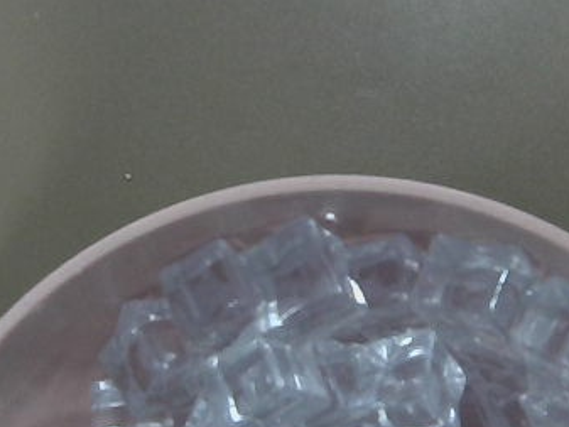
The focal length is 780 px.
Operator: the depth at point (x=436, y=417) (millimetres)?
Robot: 196 millimetres.
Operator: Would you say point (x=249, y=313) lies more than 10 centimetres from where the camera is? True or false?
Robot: True.
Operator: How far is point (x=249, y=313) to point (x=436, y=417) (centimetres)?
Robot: 5.3 centimetres.
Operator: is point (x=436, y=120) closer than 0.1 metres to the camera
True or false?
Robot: False.
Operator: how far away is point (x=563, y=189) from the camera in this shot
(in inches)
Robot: 10.3 inches.
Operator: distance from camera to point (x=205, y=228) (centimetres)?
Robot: 17.9 centimetres.
